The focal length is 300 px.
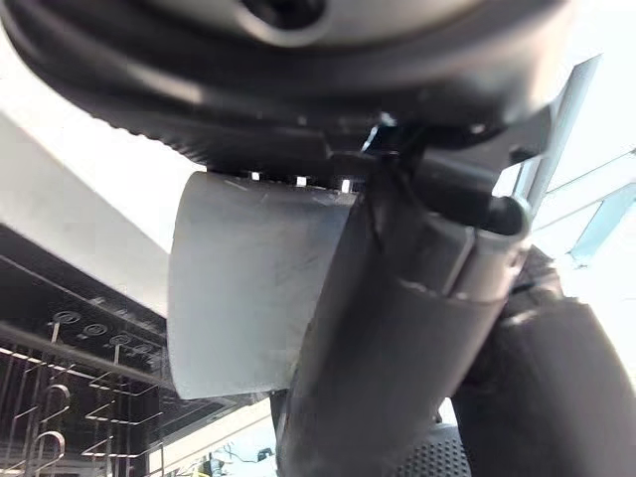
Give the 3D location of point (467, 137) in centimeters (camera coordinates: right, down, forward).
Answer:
(2.3, -1.9, 5.1)

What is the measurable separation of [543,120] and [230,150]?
5.9 cm

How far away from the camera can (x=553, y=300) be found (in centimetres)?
6.7

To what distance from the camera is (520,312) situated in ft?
0.220

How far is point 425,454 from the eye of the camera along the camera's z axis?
125 millimetres

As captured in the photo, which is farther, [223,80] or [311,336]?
[311,336]

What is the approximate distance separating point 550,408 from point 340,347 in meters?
0.045

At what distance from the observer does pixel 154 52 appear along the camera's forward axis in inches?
1.68

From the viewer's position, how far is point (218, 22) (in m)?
0.040

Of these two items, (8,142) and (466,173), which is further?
(8,142)

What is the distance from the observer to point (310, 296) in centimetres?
8.1

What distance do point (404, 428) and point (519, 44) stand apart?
72mm

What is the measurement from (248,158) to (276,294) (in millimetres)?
35

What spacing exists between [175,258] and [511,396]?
8.6 cm

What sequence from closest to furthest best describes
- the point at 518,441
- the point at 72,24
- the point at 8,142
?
1. the point at 72,24
2. the point at 518,441
3. the point at 8,142

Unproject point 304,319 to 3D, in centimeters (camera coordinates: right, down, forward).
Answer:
(-0.7, 1.9, 8.2)

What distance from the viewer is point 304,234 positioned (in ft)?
0.260

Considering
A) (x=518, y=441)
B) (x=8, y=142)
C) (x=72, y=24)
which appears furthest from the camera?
(x=8, y=142)

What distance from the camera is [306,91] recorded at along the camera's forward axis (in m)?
0.045

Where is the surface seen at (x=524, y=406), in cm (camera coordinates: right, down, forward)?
(4.1, 3.4, 6.4)

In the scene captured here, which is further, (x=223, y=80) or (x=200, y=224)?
(x=200, y=224)

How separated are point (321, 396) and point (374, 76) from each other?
0.208 ft

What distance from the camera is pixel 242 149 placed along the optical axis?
6.4 centimetres
